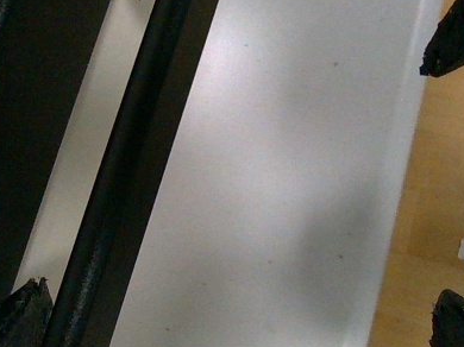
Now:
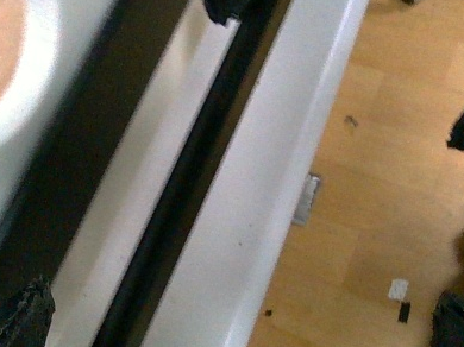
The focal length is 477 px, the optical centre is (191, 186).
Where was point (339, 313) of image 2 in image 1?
[407, 279]
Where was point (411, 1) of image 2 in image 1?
out of view
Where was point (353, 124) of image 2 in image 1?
hidden
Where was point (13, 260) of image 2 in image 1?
moved
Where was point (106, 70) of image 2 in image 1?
moved
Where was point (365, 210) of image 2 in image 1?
[423, 169]
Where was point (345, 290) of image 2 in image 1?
[411, 255]
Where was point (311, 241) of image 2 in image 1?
hidden
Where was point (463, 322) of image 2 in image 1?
on the gripper
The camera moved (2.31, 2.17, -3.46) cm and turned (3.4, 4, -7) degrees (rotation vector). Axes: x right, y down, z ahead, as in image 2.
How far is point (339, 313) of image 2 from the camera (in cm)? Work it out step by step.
In image 1: (407, 279)
Lens distortion: small
Without the rotation = (407, 279) rotated by (-3.4, -4, 7) degrees = (357, 329)
Shift in x = 357 - 339 = 18 px
Pixels from centre = 357 - 191 = 166 px
Depth = (focal length * move right - pixels from centre * move ahead) / shift = (477 * 2.31 - 166 * (-3.46)) / 18 = (1101.87 - (-574.36)) / 18 = 1676.23 / 18 = 93.1 cm
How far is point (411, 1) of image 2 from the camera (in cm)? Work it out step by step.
In image 1: out of view, so can't triangulate
Depth by eye: about 106.0 cm
